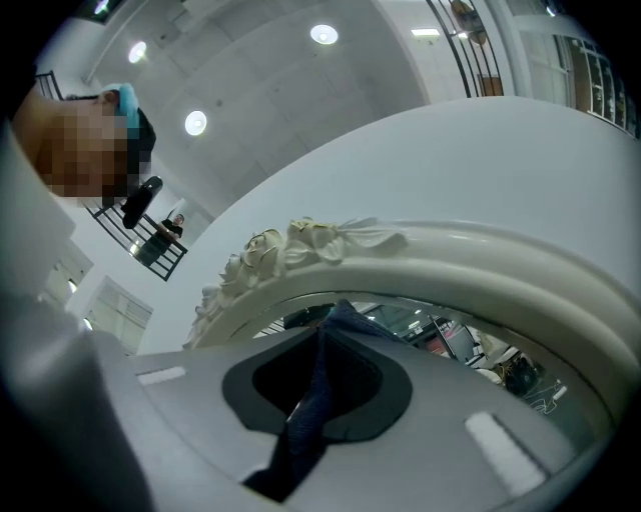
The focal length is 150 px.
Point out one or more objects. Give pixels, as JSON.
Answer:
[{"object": "cloth", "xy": [305, 406]}]

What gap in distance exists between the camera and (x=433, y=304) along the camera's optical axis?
90 millimetres

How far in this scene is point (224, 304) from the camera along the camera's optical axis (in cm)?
15.7

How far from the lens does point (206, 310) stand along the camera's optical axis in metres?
0.161

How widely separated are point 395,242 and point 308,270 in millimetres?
70

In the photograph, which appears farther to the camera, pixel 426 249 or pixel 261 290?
pixel 261 290

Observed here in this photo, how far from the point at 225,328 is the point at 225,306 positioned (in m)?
0.031

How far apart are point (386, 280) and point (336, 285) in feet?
0.142

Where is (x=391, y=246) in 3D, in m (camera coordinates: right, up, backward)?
(0.043, 0.004, -0.090)

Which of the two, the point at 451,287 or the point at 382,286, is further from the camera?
the point at 382,286

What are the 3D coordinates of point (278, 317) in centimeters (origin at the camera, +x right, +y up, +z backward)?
(-5.3, -7.8, -17.3)

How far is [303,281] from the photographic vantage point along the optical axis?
0.437 feet

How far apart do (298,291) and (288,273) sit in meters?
0.022

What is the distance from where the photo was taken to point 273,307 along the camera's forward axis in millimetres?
159

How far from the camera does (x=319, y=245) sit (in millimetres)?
121

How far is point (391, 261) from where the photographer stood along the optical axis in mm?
89

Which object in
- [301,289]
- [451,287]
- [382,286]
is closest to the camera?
[451,287]

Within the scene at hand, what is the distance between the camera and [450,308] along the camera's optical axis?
0.254 ft
